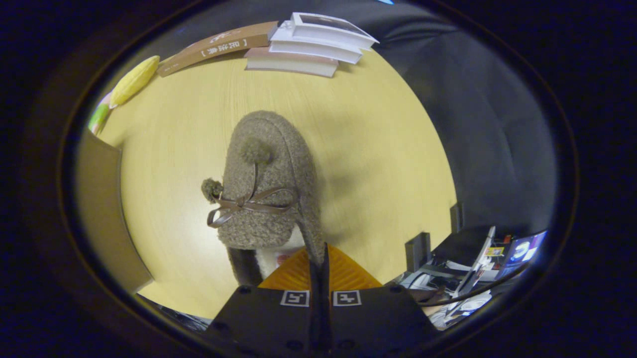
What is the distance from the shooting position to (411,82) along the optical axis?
2.081ft

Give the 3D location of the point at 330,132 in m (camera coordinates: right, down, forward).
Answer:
(0.012, -0.086, 0.218)

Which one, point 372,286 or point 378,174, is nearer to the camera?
point 372,286

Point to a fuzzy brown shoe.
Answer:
(268, 184)

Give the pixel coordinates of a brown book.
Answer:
(219, 47)

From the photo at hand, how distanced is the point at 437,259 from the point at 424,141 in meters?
1.538

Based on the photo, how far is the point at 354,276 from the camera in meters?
0.088

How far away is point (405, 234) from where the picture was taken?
23.5cm

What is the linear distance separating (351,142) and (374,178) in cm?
6.8

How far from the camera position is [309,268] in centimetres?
10.1

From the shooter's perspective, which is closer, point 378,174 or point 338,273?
point 338,273

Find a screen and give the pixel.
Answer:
[517,251]

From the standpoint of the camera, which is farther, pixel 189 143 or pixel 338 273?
pixel 189 143

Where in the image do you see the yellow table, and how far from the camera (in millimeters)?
(373, 149), 237 millimeters

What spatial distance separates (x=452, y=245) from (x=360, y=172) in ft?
4.345

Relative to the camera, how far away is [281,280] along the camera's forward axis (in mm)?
84

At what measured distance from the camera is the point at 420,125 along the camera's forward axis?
0.971ft

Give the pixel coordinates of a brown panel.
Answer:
[102, 209]

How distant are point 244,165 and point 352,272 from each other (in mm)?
110

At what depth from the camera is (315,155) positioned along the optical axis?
20.5 centimetres

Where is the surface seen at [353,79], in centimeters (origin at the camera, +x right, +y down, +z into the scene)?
(6.3, -24.3, 25.7)

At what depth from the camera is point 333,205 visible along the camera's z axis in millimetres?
202
